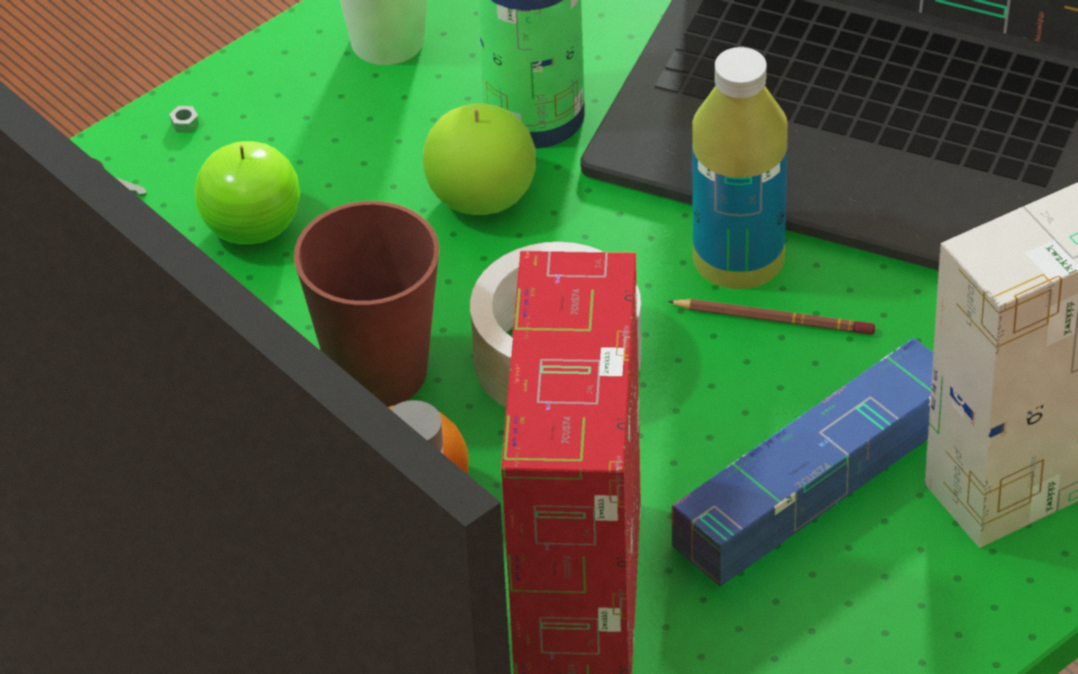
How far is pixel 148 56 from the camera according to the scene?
11.856 ft

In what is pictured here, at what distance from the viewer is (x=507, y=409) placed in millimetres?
1959

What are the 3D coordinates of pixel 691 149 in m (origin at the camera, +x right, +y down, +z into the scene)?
(0.097, -0.119, 2.376)

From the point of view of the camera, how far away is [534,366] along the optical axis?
198.0cm

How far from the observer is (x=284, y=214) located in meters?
2.319

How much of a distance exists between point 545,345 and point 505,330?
0.976ft

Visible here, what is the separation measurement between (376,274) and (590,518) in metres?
0.350

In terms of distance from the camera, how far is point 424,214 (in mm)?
2361

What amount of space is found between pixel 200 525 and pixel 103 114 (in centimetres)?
177.2

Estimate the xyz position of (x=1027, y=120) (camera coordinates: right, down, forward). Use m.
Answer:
(0.311, -0.138, 2.382)

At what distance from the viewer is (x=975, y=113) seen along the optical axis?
2389 mm

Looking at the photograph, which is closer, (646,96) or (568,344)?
(568,344)

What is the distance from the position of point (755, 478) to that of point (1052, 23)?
1.430 ft

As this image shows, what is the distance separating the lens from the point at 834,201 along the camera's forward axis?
2.339 meters

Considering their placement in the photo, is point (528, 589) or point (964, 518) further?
point (964, 518)

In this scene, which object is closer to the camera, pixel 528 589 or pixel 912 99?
pixel 528 589

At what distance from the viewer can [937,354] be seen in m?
2.106
